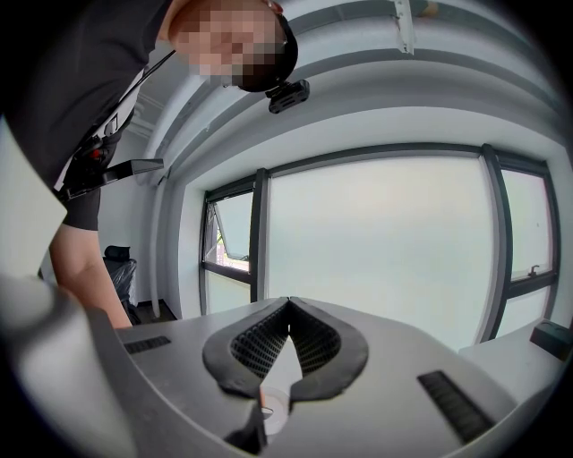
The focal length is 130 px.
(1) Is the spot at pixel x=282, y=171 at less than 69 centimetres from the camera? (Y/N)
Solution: N
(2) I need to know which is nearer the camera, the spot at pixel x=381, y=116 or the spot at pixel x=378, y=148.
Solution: the spot at pixel x=381, y=116
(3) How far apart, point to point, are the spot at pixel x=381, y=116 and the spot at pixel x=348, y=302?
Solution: 99.8 centimetres
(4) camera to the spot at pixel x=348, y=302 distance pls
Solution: 71.8 centimetres
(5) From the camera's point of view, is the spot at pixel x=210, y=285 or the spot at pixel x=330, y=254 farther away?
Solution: the spot at pixel x=210, y=285
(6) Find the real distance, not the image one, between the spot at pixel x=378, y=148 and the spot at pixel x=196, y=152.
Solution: 145.2 centimetres
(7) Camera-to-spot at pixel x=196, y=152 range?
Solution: 102.3 centimetres
